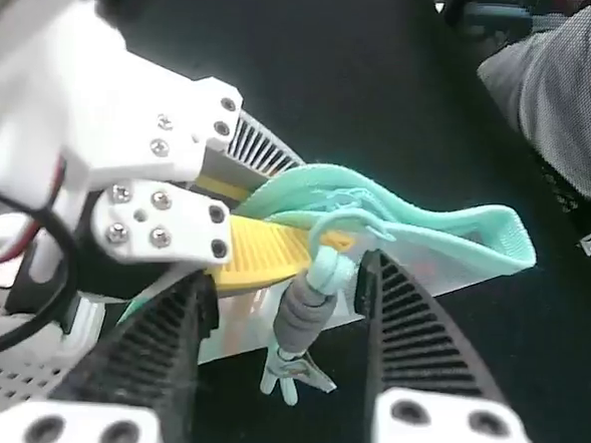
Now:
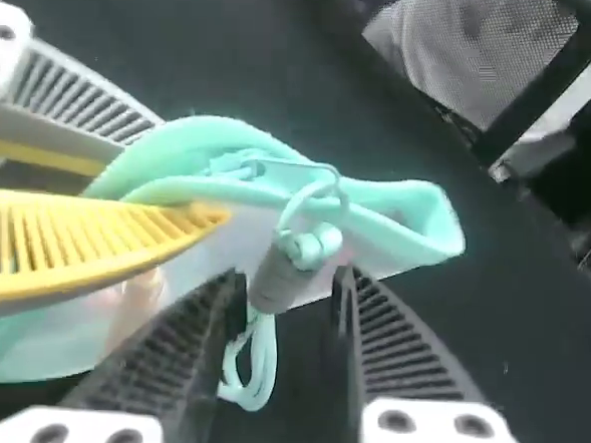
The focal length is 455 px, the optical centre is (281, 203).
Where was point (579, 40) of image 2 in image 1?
out of view
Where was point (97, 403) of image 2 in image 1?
on the gripper
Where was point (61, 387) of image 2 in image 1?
hidden
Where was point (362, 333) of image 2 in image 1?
on the gripper
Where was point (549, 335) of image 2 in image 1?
out of view
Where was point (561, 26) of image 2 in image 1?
out of view
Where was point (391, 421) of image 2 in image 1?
on the gripper
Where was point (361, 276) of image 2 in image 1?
on the gripper
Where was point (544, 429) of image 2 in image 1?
out of view
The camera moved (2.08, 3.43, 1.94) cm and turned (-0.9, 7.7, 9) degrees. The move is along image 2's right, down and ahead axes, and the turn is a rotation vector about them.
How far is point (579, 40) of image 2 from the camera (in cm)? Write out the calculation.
In image 1: out of view, so can't triangulate
Depth by eye: about 51.8 cm
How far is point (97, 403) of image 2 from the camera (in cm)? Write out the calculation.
In image 1: it moves with the camera, so can't triangulate
Depth by eye: about 7.9 cm
